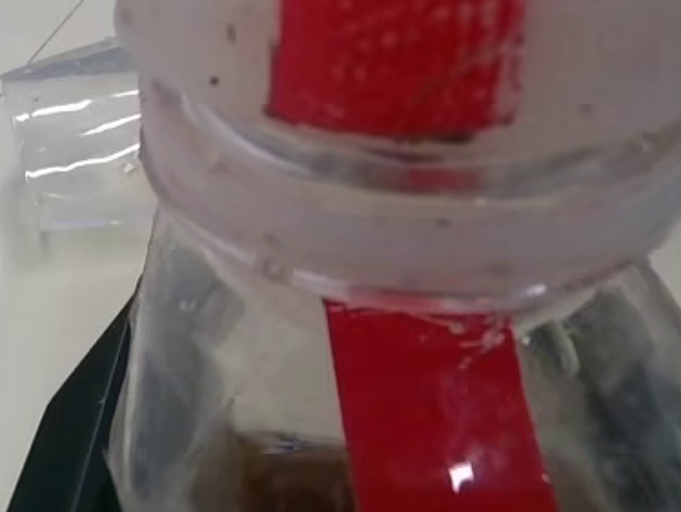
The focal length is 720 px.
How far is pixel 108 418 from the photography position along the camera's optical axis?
0.220 ft

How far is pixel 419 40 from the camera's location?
0.075 m

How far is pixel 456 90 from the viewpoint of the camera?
3.17 inches

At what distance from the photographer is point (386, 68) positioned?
7.6 cm

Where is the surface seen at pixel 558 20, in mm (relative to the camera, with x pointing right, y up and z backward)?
(29, 31, -95)

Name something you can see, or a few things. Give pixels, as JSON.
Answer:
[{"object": "bottle", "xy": [439, 465]}]

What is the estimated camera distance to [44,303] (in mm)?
238

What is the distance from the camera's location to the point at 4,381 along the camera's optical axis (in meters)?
0.216

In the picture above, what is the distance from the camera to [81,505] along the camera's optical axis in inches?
2.40

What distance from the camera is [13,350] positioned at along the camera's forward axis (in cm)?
22.4

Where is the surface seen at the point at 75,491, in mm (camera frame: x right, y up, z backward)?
(-23, -20, -62)

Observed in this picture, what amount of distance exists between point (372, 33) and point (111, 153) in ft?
0.636
